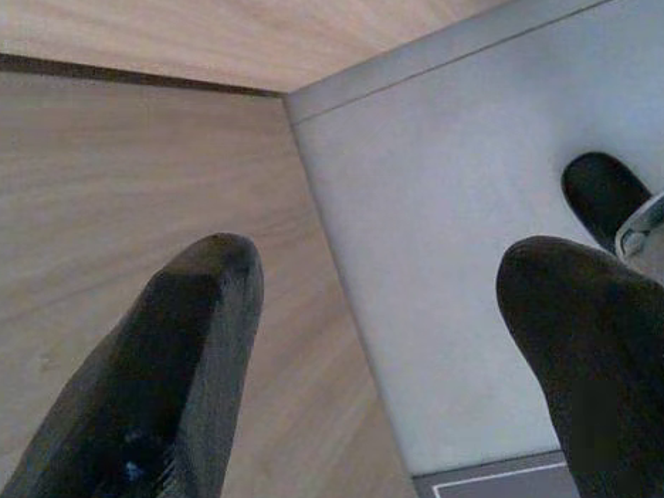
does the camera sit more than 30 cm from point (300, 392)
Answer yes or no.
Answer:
yes
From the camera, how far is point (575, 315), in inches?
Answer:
3.0
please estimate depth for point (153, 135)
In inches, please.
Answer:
18.0
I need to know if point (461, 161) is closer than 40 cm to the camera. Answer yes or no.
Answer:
no
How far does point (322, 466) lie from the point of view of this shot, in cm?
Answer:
56.6
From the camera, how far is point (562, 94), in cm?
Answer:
60.8
